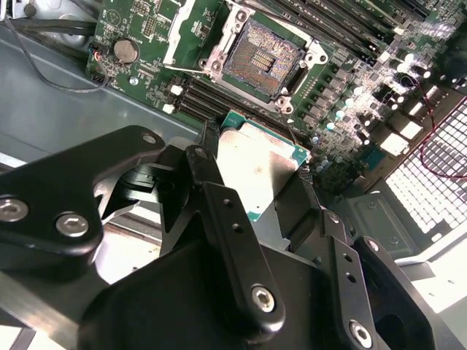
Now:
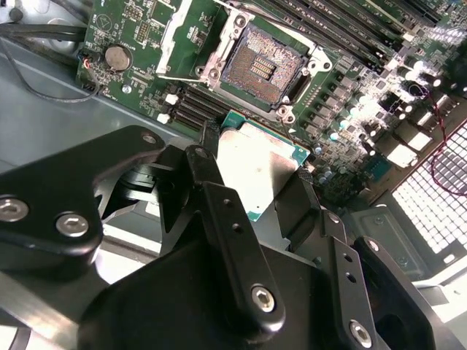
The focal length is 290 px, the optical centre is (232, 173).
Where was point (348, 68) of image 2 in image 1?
[343, 60]
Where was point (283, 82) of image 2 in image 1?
[282, 73]
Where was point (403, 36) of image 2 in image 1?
[394, 30]
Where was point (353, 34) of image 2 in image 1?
[347, 28]
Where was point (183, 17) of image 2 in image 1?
[189, 12]
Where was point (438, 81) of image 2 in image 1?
[428, 73]
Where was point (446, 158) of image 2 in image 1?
[436, 145]
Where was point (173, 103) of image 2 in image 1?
[178, 93]
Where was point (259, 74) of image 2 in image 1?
[259, 67]
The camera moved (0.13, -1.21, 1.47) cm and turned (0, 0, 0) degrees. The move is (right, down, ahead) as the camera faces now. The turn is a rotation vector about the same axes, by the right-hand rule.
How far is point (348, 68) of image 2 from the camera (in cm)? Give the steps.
Match in image 1: (343, 60)
Lens distortion: small
With the camera's turn undone = (343, 60) rotated by (0, 0, 0) degrees = (343, 60)
Disparity in y = 60 - 68 = -8 px, too small to triangulate
Depth by eye ≈ 24.9 cm
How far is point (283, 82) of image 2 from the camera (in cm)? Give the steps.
Match in image 1: (282, 73)
Lens distortion: small
With the camera's turn undone = (282, 73) rotated by (0, 0, 0) degrees = (282, 73)
Disparity in y = 73 - 82 = -9 px, too small to triangulate
Depth by eye ≈ 25.5 cm
